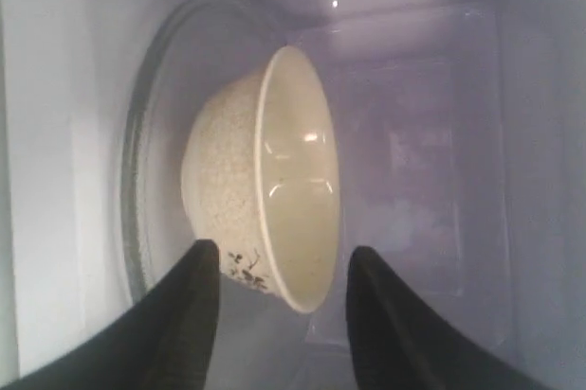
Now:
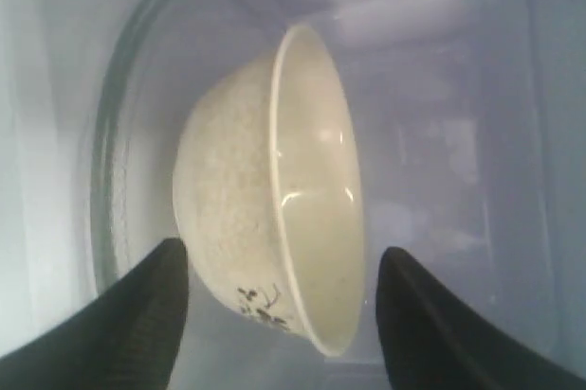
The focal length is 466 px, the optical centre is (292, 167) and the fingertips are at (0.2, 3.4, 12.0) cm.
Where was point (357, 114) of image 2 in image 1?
[349, 117]
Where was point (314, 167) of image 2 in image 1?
[299, 162]
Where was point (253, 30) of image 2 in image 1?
[255, 43]
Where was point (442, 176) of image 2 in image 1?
[422, 176]
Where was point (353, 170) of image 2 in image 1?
[333, 166]
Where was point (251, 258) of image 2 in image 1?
[238, 229]
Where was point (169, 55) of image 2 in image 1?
[185, 64]
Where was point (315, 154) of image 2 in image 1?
[300, 152]
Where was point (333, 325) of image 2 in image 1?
[306, 292]
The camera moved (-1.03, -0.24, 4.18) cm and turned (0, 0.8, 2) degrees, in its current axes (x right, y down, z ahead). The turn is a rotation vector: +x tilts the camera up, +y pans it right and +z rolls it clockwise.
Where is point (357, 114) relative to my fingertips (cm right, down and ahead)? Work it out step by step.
Match in image 1: (349, 117)
Lens distortion: small, but the point shifts too little to triangulate reliably
Depth by eye: about 36.8 cm
Right of the camera = (x - centre x) * depth / focal length = (357 - 292) * 36.8 / 466 = 5.1 cm
Down from the camera = (y - centre y) * depth / focal length = (114 - 167) * 36.8 / 466 = -4.2 cm
From the fingertips = (right, down, depth) - fingertips = (5.1, -4.2, 36.8) - (0.2, 3.4, 12.0) = (4.9, -7.6, 24.8) cm
Would closing now pinch that exact spot? no
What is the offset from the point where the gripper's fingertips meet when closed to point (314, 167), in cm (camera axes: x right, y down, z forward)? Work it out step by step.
Match in image 1: (299, 162)
Lens distortion: small
With the camera's turn undone = (299, 162) rotated by (0, -0.8, -2) degrees = (292, 162)
Shift in x = 292 - 314 = -22 px
Pixels from centre = 292 - 292 = 0 px
Depth = (focal length * move right - pixels from centre * move ahead) / shift = (466 * (-1.03) - 0 * 4.18) / (-22) = (-479.98 - 0) / (-22) = -479.98 / (-22) = 21.8 cm
Right of the camera = (x - centre x) * depth / focal length = (314 - 292) * 21.8 / 466 = 1.0 cm
Down from the camera = (y - centre y) * depth / focal length = (167 - 167) * 21.8 / 466 = 0.0 cm
From the fingertips = (right, down, depth) - fingertips = (1.0, 0.0, 21.8) - (0.2, 3.4, 12.0) = (0.8, -3.4, 9.8) cm
Would closing now pinch that exact spot? no
